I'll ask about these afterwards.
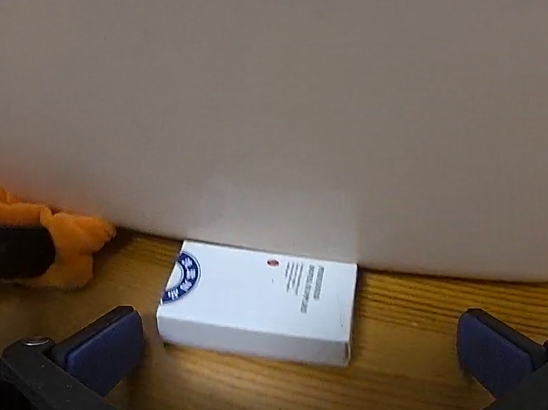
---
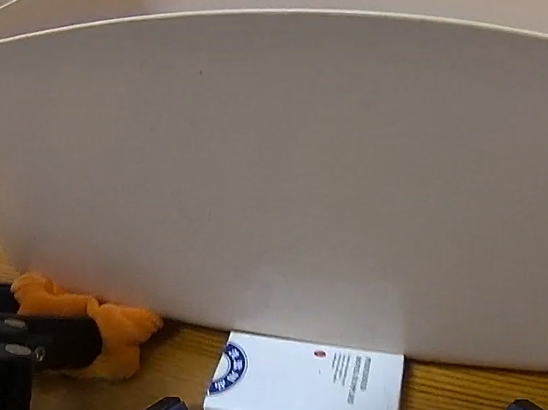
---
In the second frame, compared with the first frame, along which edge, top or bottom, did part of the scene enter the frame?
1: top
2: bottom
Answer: 1: top
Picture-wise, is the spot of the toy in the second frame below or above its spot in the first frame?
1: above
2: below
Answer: 2: below
